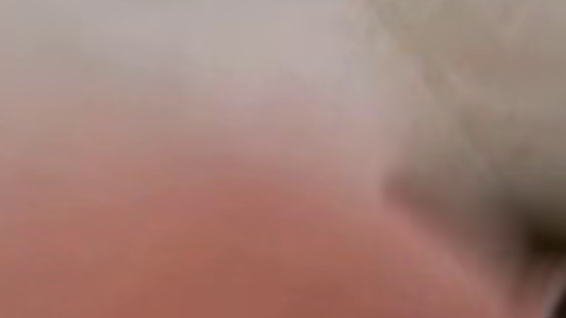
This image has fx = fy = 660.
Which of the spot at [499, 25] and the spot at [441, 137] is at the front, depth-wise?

The spot at [499, 25].

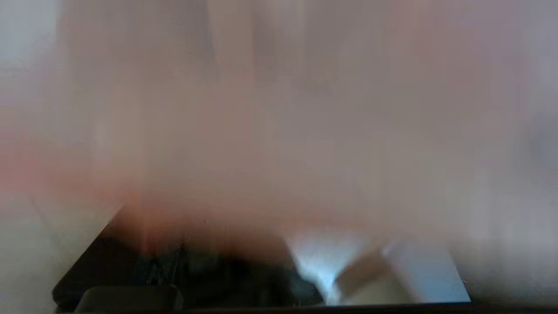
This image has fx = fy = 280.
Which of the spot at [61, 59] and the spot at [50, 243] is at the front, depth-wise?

The spot at [61, 59].

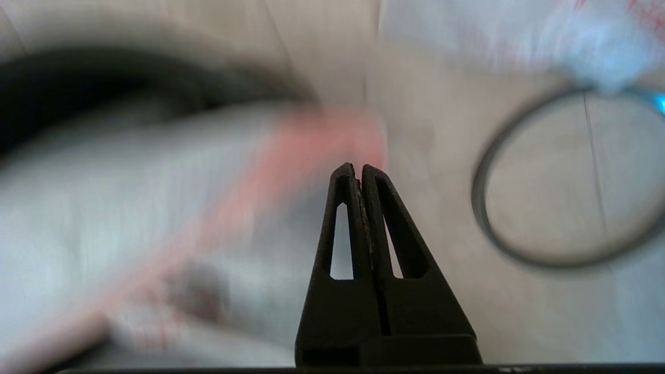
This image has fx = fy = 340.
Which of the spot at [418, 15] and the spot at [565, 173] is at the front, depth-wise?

The spot at [418, 15].

